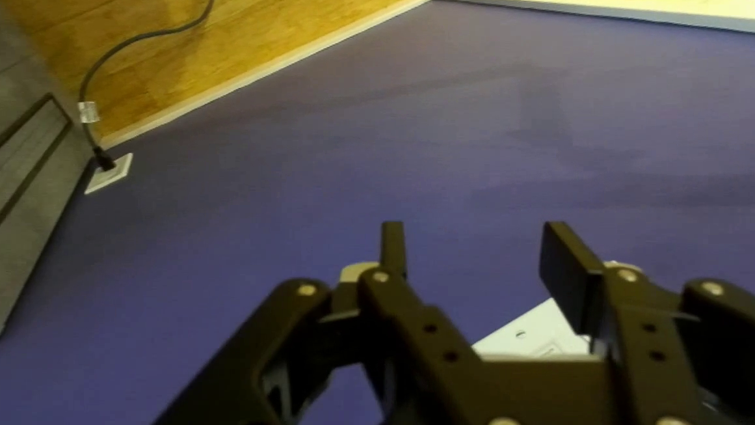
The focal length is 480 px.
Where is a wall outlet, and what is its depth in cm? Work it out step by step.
Location: (108, 174)
Edges: (88, 184), (131, 162)
Size in the image = sqrt((131 - 88)**2 + (184 - 162)**2) = 48 px
True size ~ 9.1 cm
Depth = focal length * true size / size in the image = 480 * 9.1 / 48 = 91.0 cm
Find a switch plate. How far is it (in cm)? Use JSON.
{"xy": [521, 333], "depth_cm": 31.4}
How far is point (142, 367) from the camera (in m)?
0.423
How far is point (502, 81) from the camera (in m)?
0.654
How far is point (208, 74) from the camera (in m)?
1.175
